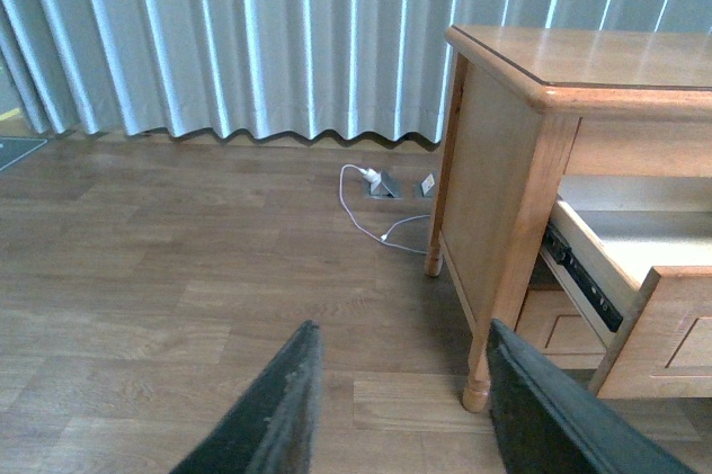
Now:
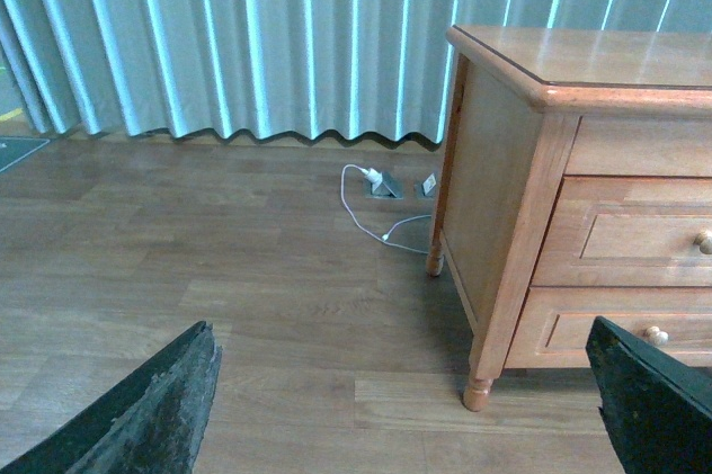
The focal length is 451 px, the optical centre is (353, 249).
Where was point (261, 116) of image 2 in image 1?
[260, 116]
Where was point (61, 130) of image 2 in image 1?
[59, 130]
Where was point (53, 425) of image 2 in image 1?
[51, 426]
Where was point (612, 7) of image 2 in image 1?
[611, 7]
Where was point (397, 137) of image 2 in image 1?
[395, 137]
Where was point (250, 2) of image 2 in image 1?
[249, 2]
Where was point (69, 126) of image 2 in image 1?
[67, 126]
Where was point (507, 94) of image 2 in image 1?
[506, 94]
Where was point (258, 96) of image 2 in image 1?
[257, 96]
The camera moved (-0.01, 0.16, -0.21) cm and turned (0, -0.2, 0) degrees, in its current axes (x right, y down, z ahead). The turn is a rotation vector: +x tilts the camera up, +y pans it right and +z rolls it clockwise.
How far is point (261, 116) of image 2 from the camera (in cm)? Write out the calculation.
Match in image 1: (260, 116)
Lens distortion: small
Without the rotation = (260, 116) rotated by (0, 0.2, 0) degrees = (262, 116)
Disparity in x = 262 - 261 = 1 px, too small to triangulate
Estimated depth ≈ 161.1 cm
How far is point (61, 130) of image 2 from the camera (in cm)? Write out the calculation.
Match in image 1: (59, 130)
Lens distortion: small
Without the rotation = (59, 130) rotated by (0, 0.2, 0) degrees = (61, 130)
Disparity in x = 61 - 61 = 0 px, too small to triangulate
Estimated depth ≈ 163.8 cm
